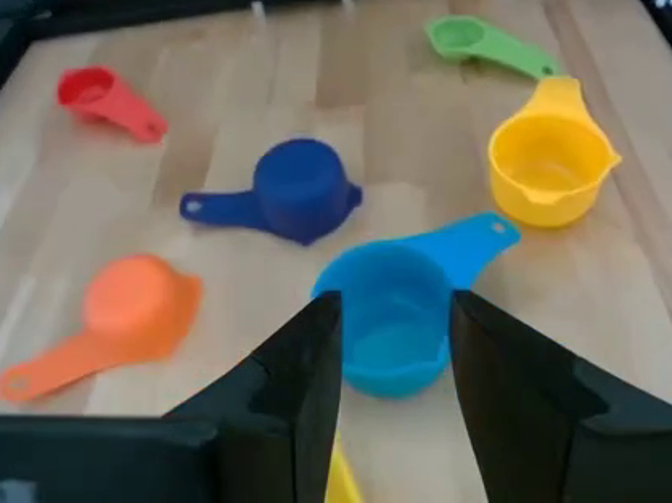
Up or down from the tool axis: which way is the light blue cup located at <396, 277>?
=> To aim directly at the light blue cup located at <396, 277>, the end effector must shift, in its own frame, down.
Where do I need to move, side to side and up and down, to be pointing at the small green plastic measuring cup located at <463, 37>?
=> Approximately 10.2 centimetres right and 5.0 centimetres up.
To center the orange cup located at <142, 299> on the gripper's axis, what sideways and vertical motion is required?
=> The alignment correction needed for the orange cup located at <142, 299> in the gripper's frame is 14.5 centimetres left and 11.1 centimetres down.
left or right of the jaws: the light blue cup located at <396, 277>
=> For the light blue cup located at <396, 277>, it's right.
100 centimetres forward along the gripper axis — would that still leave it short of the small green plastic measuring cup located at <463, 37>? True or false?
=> false
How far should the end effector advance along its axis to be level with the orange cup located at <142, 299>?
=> It's 20.8 centimetres.
